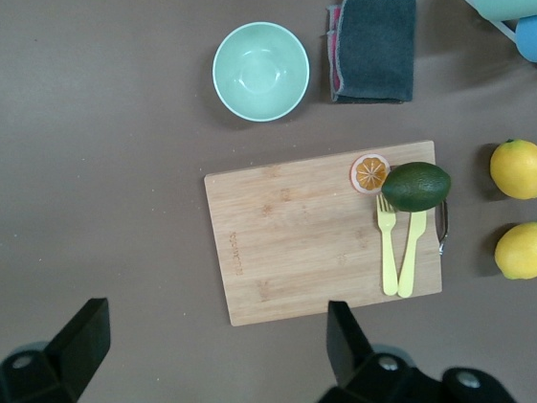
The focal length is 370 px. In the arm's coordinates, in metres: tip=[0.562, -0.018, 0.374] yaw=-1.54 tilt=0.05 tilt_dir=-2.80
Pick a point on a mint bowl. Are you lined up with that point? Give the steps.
Mint bowl: pixel (259, 67)
Spot straight below the gripper: (232, 176)
Gap right in the image ≈ 0.039 m
Gap up in the image ≈ 0.148 m
Image right, in the arm's axes = (cos(yaw), sin(yaw)) = (cos(-1.54), sin(-1.54)) = (0.031, -1.000)
Image up, in the arm's axes = (-sin(yaw), cos(yaw)) = (1.000, 0.031)
Move = gap right * image right + gap up * image up = 0.039 * (0.031, -1.000) + 0.148 * (1.000, 0.031) = (0.149, -0.034) m
Goal = tip + move = (0.562, -0.018) + (0.149, -0.034) = (0.711, -0.052) m
Length of the move = sqrt(0.149^2 + (-0.034)^2) = 0.153 m
Lined up (within 0.02 m)? 0.153 >= 0.02, so no
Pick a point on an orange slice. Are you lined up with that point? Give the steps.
Orange slice: pixel (370, 168)
Spot straight below the gripper: (232, 176)
Gap right in the image ≈ 0.194 m
Gap up in the image ≈ 0.008 m
Image right, in the arm's axes = (cos(yaw), sin(yaw)) = (cos(-1.54), sin(-1.54)) = (0.031, -1.000)
Image up, in the arm's axes = (-sin(yaw), cos(yaw)) = (1.000, 0.031)
Move = gap right * image right + gap up * image up = 0.194 * (0.031, -1.000) + 0.008 * (1.000, 0.031) = (0.014, -0.194) m
Goal = tip + move = (0.562, -0.018) + (0.014, -0.194) = (0.576, -0.212) m
Length of the move = sqrt(0.014^2 + (-0.194)^2) = 0.195 m
Lined up (within 0.02 m)? 0.195 >= 0.02, so no
